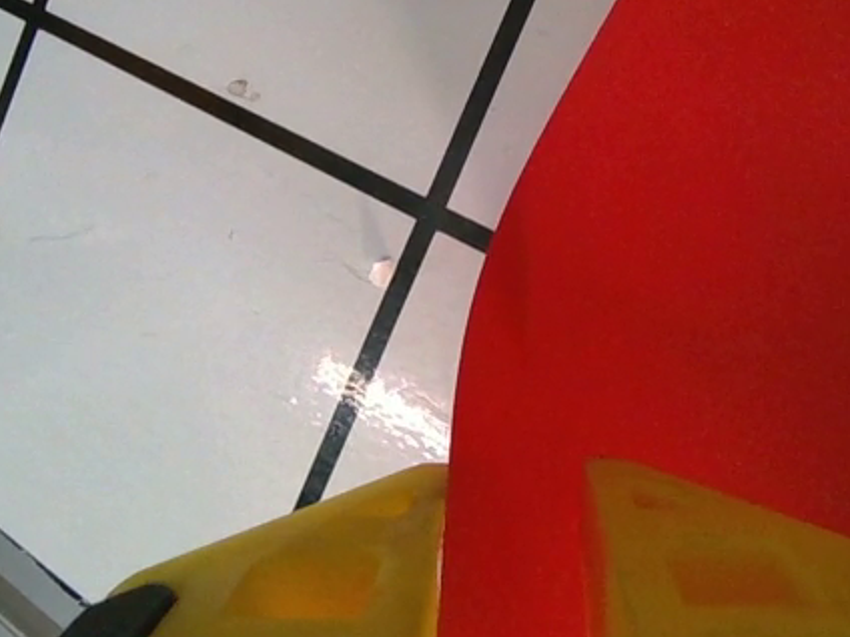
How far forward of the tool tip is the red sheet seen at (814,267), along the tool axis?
Around 2.8cm forward.

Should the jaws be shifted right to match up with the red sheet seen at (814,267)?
Yes

